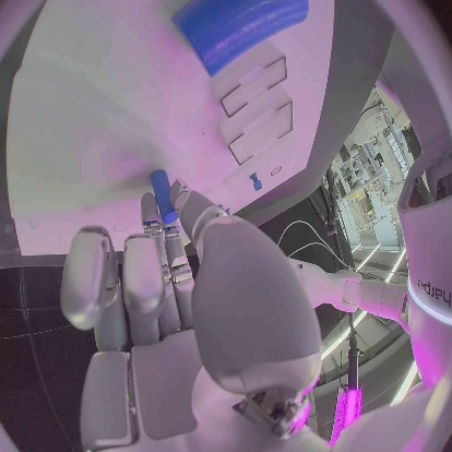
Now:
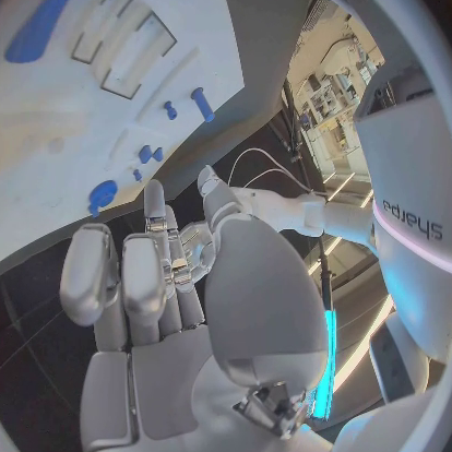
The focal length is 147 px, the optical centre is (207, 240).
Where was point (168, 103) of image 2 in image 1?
[255, 174]
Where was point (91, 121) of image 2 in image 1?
[191, 167]
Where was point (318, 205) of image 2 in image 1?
[355, 282]
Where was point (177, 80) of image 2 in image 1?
[269, 156]
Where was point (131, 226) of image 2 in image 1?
hidden
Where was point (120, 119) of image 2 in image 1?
[214, 175]
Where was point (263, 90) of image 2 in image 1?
[316, 169]
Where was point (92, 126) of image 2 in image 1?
[190, 171]
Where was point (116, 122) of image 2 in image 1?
[209, 177]
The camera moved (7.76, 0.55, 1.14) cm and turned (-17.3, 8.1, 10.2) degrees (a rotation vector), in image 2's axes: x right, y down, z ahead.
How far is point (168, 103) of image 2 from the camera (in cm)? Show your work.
In image 1: (255, 174)
Lens distortion: too large to triangulate
Depth ≈ 16.5 cm
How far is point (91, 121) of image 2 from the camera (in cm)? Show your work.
In image 1: (191, 167)
Lens distortion: too large to triangulate
Depth ≈ 11.3 cm
